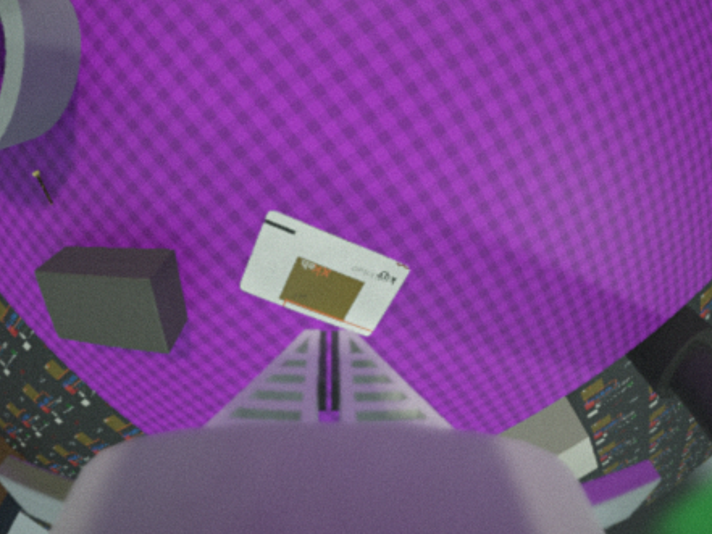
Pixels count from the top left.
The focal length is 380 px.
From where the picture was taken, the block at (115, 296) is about 17.4cm away.
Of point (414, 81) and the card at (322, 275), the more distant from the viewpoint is the card at (322, 275).
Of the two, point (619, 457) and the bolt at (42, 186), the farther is point (619, 457).
